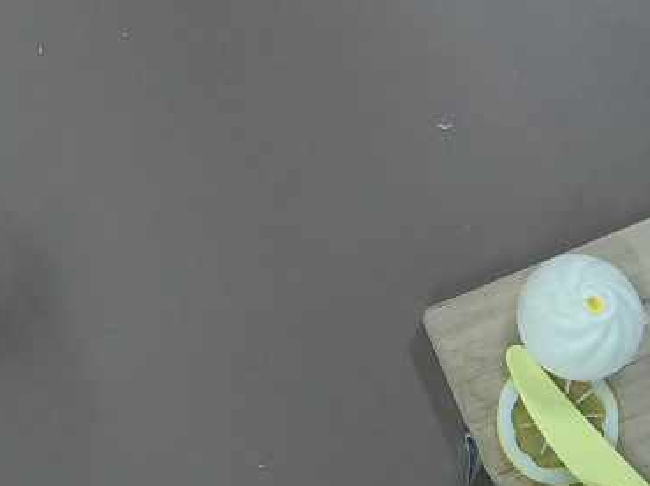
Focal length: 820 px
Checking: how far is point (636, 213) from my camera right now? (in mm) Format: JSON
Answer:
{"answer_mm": 427}
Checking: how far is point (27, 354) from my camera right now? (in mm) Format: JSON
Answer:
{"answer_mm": 432}
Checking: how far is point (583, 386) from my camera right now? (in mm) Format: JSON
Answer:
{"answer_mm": 385}
